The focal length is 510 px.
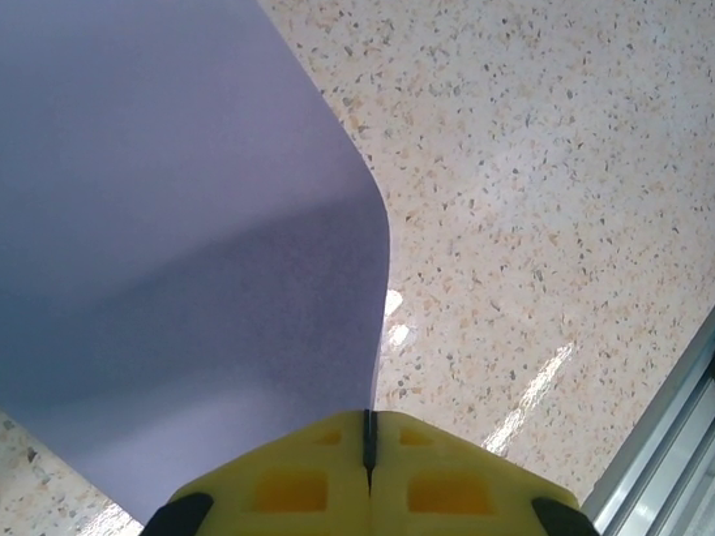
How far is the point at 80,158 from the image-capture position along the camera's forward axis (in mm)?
121

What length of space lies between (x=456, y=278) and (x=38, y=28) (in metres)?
0.141

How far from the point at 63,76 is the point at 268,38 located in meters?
0.054

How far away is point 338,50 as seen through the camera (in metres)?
0.155

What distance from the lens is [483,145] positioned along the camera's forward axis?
18.7 cm

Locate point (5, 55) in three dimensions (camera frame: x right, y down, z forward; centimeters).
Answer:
(-7.9, -4.8, 11.2)

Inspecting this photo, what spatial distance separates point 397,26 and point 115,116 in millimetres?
94

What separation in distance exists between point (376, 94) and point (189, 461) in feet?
0.401

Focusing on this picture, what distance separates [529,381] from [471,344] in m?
0.036

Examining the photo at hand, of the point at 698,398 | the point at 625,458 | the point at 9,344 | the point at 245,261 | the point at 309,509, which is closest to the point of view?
the point at 309,509

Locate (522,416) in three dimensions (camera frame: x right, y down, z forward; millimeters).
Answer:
(67, 60, 205)

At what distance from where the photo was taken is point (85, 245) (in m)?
0.122

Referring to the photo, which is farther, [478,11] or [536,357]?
[536,357]

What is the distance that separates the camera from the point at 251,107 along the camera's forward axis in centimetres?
14.2

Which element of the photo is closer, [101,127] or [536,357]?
[101,127]

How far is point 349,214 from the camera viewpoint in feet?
0.525

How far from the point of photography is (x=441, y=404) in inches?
7.22

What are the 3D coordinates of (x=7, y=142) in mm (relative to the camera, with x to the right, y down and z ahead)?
(-79, -28, 113)

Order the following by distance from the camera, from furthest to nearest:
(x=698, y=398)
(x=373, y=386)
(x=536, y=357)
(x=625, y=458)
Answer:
(x=698, y=398)
(x=625, y=458)
(x=536, y=357)
(x=373, y=386)

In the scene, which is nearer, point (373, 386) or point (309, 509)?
point (309, 509)

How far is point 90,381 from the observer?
125mm

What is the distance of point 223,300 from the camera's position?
140 mm

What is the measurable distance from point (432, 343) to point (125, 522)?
0.347ft
